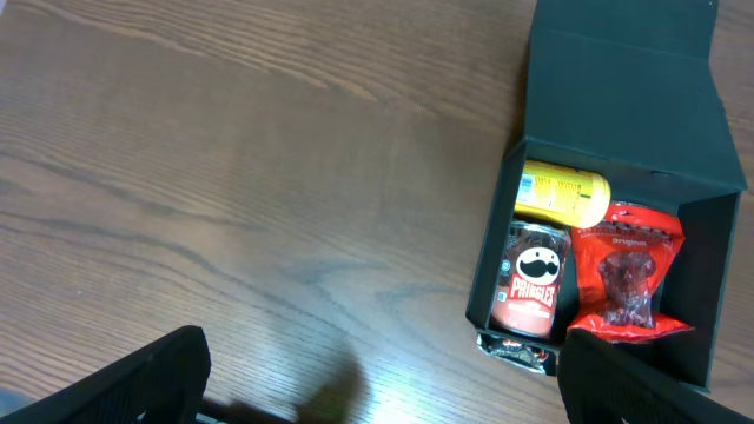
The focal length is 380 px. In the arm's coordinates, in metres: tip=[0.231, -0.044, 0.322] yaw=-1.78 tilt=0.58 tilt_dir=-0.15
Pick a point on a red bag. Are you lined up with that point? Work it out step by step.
Red bag: pixel (627, 249)
Spot straight below the gripper: (389, 279)
Offset right in the picture ≈ 0.234 m
Offset up in the picture ≈ 0.034 m
Picture right, in the arm's axes = (cos(yaw), sin(yaw)) = (cos(-1.78), sin(-1.78)) = (-0.208, -0.978)
Picture up, in the arm's axes = (-sin(yaw), cos(yaw)) = (0.978, -0.208)
Move = offset right · picture right + offset up · picture up = 0.234 · (-0.208, -0.978) + 0.034 · (0.978, -0.208) = (-0.015, -0.236) m
New position = tip + move = (0.231, -0.044) + (-0.015, -0.236) = (0.216, -0.280) m
Distance to move = √((-0.015)² + (-0.236)²) = 0.236 m
Lined up (within 0.02 m)? 0.236 ≥ 0.02, so no
